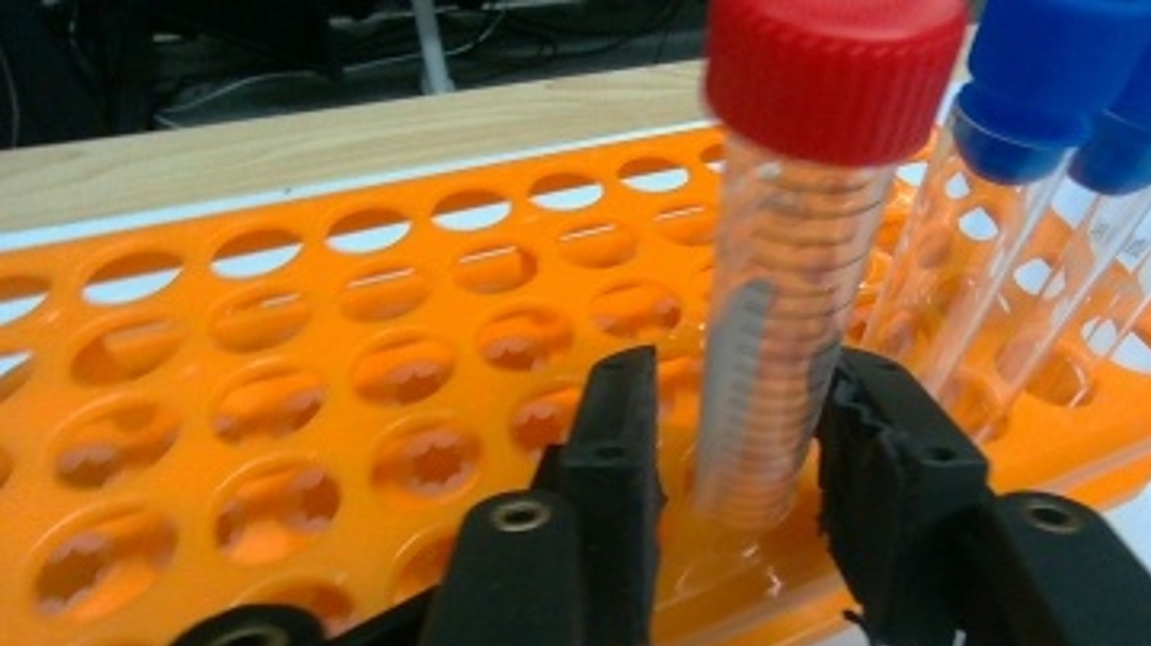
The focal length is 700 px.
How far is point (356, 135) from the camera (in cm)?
30.4
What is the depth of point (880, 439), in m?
0.076
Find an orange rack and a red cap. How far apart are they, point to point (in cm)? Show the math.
Orange rack: pixel (295, 369), depth: about 12.5 cm
Red cap: pixel (826, 68), depth: about 4.6 cm
Difference across the image: about 8.1 cm
Depth difference = 12.5 - 4.6 = 7.9 cm
Total distance = sqrt(difference across the image^2 + depth difference^2) = sqrt(8.1^2 + 7.9^2) = 11.3 cm
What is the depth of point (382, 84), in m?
1.599
